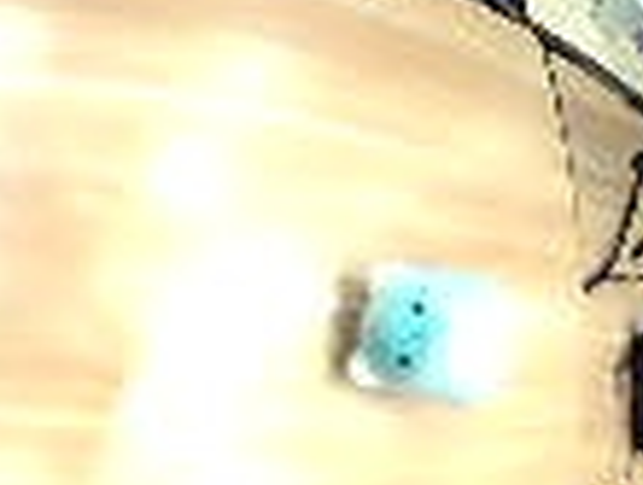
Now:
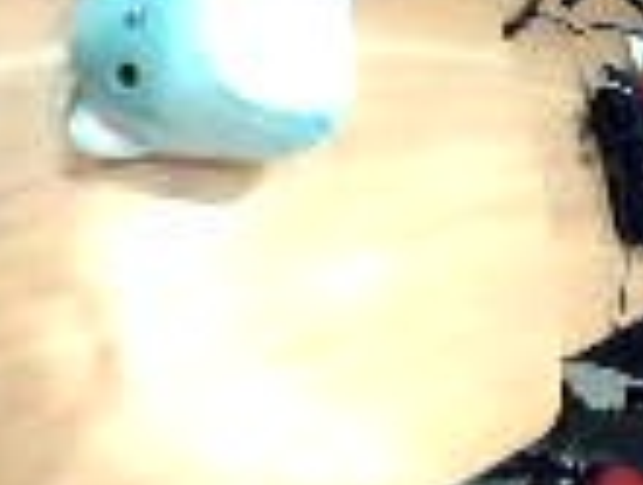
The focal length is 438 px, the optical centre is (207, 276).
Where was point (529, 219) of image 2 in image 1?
[567, 439]
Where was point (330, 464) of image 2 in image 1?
out of view
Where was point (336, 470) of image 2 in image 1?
out of view
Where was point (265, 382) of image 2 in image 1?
out of view
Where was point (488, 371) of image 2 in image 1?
out of view
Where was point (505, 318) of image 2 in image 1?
out of view
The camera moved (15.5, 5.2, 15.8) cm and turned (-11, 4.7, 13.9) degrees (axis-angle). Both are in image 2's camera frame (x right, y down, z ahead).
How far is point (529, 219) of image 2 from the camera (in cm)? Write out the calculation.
Same point in image 1: (567, 439)
Lens distortion: too large to triangulate
Estimated depth ≈ 30.2 cm
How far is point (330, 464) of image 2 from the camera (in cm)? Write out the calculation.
Same point in image 1: out of view, so can't triangulate
Estimated depth ≈ 25.3 cm
